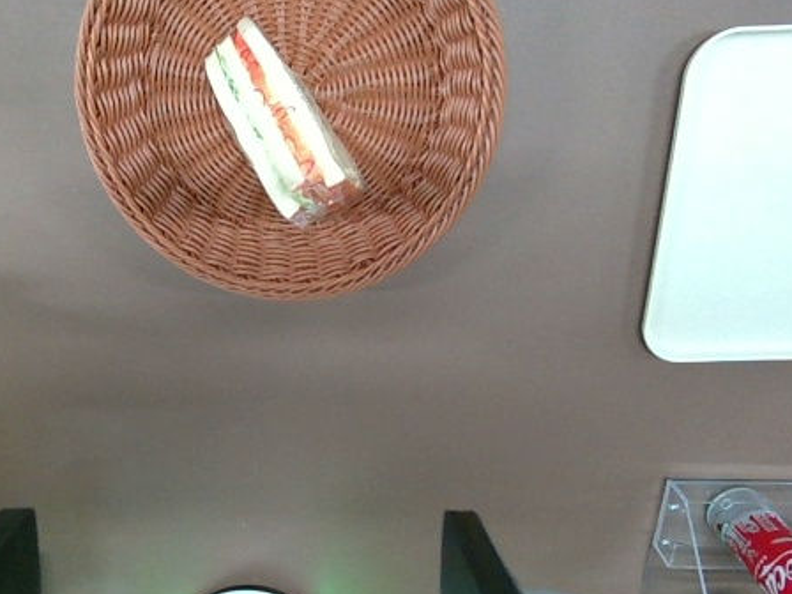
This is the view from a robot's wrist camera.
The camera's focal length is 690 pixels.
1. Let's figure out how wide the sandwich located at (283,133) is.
Approximately 5.4 cm.
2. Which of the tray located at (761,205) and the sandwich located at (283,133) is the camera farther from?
It would be the tray.
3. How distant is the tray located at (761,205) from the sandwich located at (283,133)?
Roughly 38.8 cm.
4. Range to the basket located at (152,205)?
The camera is 51.4 cm from the basket located at (152,205).
